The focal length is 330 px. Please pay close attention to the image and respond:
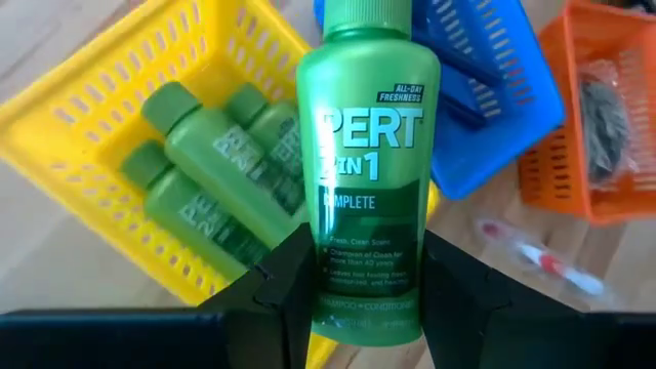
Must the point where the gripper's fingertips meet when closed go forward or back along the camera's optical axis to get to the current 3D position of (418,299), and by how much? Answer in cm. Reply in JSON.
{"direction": "back", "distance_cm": 2.2}

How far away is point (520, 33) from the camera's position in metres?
0.191

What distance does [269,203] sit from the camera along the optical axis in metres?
0.129

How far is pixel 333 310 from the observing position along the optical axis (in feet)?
0.284

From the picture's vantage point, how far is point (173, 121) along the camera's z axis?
0.395ft

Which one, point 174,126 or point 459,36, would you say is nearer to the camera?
point 174,126

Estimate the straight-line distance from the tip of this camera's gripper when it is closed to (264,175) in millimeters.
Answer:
47

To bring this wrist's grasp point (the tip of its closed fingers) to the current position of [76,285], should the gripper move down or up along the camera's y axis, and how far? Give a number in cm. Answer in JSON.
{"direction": "down", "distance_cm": 2.5}

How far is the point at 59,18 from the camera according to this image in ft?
0.473

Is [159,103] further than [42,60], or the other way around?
[42,60]

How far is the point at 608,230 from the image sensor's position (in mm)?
272

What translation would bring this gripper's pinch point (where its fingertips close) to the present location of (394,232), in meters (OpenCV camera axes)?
(0.006, -0.008, -0.027)

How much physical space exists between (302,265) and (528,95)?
189 millimetres

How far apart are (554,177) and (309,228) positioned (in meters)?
0.205

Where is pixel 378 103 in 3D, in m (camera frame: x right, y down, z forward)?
(0.011, -0.019, 0.076)

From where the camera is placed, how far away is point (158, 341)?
0.035m

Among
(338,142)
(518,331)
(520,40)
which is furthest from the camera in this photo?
(520,40)

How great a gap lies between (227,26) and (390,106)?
10.4cm

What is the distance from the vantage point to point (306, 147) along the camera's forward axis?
0.086 m

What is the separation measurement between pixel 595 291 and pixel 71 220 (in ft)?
1.123

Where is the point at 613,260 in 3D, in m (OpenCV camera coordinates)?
(0.237, 0.062, 0.274)

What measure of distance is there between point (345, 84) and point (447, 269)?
4.7 centimetres

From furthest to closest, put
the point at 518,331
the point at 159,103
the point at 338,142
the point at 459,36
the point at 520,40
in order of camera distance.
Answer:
1. the point at 459,36
2. the point at 520,40
3. the point at 159,103
4. the point at 338,142
5. the point at 518,331

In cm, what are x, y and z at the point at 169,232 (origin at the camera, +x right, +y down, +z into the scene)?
(-6.1, 1.7, 12.6)

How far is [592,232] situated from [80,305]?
34.5 centimetres

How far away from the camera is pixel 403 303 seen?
8.5 centimetres

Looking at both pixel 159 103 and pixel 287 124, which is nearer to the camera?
pixel 159 103
